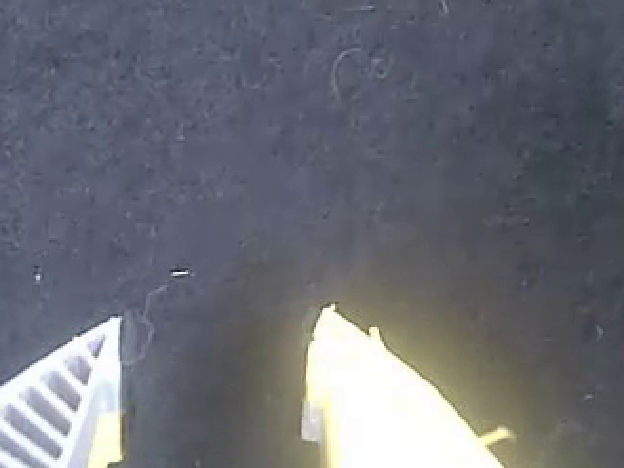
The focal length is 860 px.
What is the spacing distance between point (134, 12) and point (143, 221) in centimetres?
3.6

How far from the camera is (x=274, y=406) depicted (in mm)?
168

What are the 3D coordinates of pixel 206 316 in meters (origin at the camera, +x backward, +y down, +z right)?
(-0.160, 0.015, -0.020)

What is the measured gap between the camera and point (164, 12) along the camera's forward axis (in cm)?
14.2

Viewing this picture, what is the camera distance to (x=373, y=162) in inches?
6.19

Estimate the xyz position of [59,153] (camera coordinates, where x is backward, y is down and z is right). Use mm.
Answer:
(-146, -14, -43)

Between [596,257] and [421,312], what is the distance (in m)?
0.04

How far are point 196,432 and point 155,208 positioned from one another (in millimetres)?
46

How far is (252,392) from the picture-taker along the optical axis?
0.17m

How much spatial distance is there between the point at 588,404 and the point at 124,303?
0.312ft

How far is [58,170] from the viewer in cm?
14.6

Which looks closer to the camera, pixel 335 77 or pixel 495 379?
pixel 335 77

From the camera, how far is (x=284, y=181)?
6.10 inches

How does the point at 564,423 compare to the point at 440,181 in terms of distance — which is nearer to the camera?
the point at 440,181

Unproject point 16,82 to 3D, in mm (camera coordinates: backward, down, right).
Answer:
(-141, -25, -49)

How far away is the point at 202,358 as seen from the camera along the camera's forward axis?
6.38 inches

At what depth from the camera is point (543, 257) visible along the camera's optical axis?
169mm

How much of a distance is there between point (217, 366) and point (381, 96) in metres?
0.06

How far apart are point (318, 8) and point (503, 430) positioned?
9.2 cm

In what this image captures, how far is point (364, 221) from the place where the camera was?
0.16 metres
